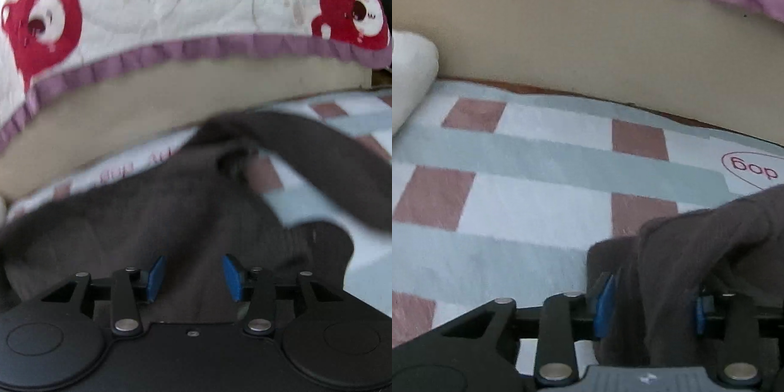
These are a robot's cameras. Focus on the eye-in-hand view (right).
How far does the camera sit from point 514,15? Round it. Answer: 0.36 m.
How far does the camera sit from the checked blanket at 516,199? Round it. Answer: 0.29 m.
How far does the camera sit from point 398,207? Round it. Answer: 0.26 m.
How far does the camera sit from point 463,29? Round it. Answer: 0.37 m.
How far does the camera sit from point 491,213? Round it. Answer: 0.27 m.
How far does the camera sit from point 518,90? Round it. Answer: 0.41 m.
